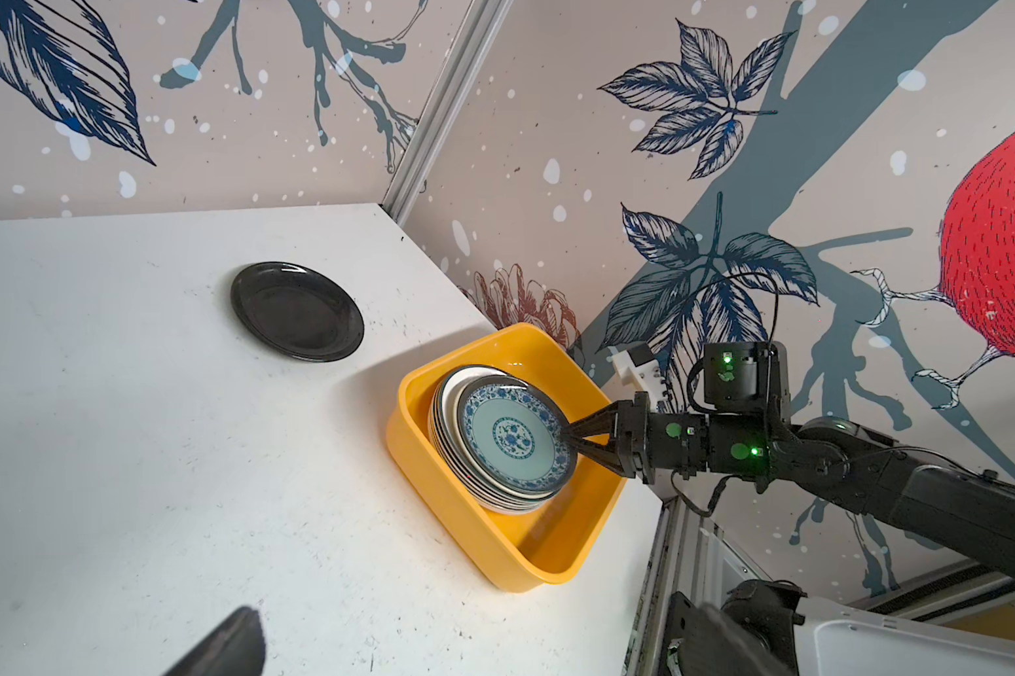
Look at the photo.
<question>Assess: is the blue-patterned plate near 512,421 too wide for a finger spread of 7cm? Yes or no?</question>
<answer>yes</answer>
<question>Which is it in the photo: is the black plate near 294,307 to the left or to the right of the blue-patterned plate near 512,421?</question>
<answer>left</answer>
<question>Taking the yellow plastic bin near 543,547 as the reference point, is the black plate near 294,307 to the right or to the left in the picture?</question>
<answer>left</answer>
